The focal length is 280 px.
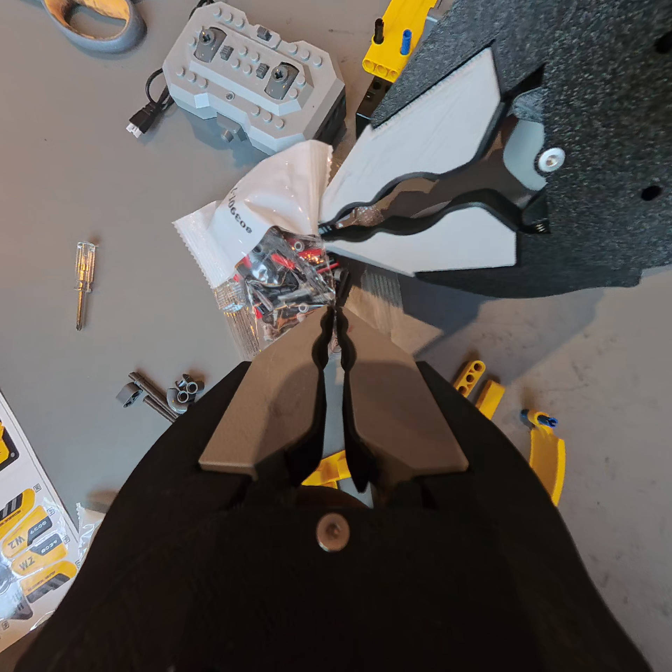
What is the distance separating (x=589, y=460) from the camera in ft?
0.532

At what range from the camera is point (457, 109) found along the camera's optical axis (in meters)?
0.087

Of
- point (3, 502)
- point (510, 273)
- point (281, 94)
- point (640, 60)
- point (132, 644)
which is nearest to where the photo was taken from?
point (132, 644)

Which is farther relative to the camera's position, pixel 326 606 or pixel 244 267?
pixel 244 267

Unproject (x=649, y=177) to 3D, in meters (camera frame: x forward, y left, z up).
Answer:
(0.070, -0.078, 0.039)

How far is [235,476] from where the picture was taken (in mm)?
63

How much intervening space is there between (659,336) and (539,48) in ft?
0.590

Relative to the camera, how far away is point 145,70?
0.666 ft

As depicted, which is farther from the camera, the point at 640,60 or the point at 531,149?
the point at 531,149

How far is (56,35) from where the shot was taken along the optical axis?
21.1 cm

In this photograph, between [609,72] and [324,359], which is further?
[324,359]

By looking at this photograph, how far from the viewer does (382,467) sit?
0.221ft

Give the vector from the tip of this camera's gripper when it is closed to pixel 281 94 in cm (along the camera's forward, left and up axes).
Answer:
(0.1, 2.9, 11.6)

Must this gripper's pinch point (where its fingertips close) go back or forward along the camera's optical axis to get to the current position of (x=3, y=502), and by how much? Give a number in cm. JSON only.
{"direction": "forward", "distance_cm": 3.8}

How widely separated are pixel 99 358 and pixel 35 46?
242 millimetres

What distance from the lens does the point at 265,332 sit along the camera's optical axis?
0.181 meters

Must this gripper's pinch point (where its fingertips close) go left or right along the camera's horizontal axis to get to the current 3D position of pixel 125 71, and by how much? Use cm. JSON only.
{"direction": "left", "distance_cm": 15.2}

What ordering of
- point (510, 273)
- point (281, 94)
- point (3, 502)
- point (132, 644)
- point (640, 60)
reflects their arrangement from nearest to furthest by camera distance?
1. point (132, 644)
2. point (640, 60)
3. point (510, 273)
4. point (281, 94)
5. point (3, 502)

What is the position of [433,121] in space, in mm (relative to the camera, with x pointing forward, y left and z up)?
(93, -32, 70)

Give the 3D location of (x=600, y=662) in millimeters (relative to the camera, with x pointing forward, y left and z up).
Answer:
(38, -36, -44)

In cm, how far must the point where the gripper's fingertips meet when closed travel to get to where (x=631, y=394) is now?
17.8

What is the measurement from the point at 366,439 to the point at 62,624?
59mm

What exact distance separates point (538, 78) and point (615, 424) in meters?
0.181

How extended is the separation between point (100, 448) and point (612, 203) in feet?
0.919

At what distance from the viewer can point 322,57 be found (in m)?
0.157

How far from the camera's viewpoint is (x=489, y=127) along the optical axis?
0.281ft
